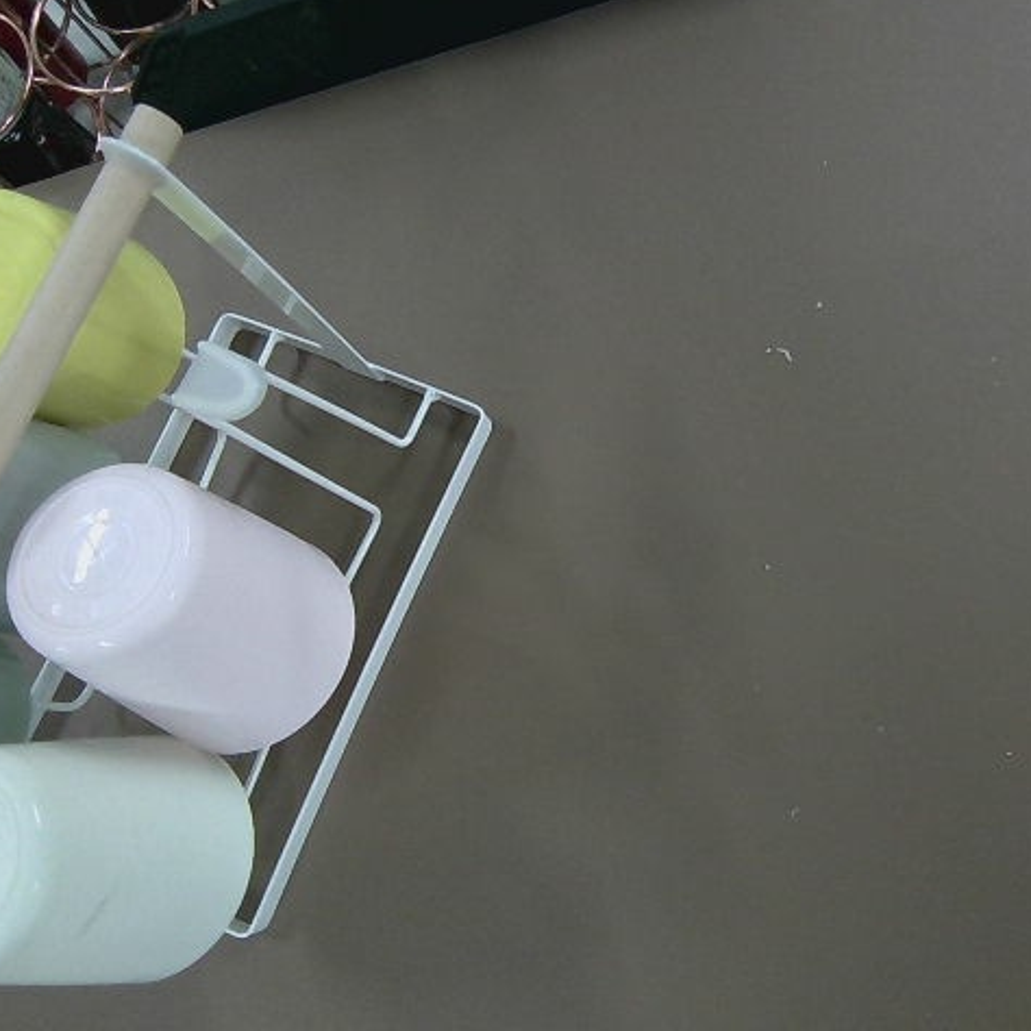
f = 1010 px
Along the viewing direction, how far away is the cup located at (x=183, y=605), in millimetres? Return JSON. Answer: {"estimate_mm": 269}
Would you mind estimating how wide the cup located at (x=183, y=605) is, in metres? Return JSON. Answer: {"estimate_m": 0.063}
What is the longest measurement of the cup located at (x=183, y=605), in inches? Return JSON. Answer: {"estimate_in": 3.9}
